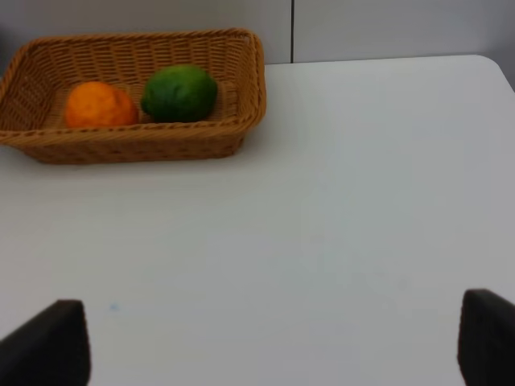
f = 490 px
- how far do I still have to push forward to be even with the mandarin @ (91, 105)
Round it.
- It's 0.41m.
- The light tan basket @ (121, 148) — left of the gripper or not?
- Yes
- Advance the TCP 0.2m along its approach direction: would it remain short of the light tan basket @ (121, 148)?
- Yes
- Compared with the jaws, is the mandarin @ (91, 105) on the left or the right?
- Left, I think.
